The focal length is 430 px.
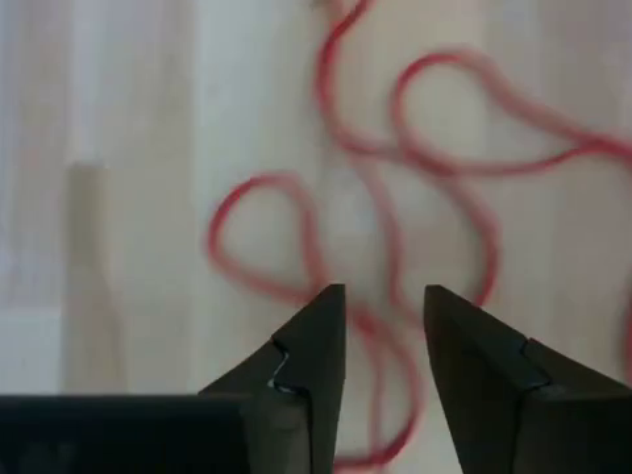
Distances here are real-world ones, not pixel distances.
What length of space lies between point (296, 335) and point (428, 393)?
64mm

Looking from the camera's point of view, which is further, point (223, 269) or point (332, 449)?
point (223, 269)

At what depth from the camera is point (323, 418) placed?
0.067m

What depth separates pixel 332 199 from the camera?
13.0cm

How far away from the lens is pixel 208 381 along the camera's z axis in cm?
13.5

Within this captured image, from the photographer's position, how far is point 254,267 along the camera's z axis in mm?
134

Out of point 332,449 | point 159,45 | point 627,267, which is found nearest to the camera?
point 332,449

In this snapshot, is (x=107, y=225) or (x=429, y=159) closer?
(x=429, y=159)

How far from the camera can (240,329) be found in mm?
134

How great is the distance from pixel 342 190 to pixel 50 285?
10.1 cm

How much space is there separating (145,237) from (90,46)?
0.224ft

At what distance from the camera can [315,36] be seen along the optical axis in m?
0.134

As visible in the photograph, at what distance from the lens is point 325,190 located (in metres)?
0.131

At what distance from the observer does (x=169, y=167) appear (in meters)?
0.142

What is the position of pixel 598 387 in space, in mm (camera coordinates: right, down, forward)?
(41, 22, 58)

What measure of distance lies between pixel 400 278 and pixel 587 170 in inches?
2.43

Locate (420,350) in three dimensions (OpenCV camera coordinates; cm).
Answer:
(3.1, 3.3, 12.3)

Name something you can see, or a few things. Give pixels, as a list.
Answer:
- red strand [379, 369]
